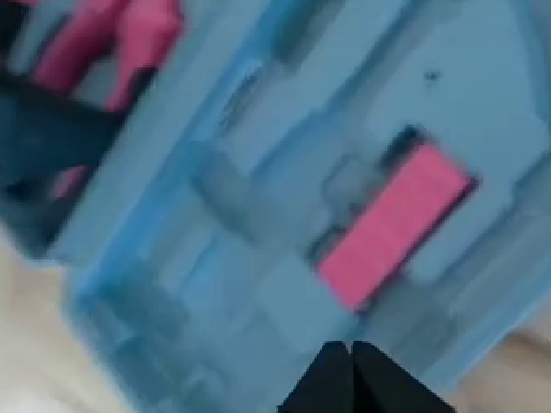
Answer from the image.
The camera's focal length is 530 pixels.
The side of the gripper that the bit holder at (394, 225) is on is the right.
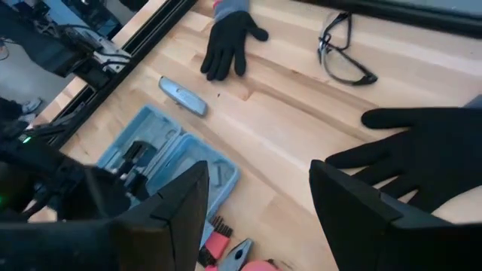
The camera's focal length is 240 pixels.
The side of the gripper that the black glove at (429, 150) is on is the right.
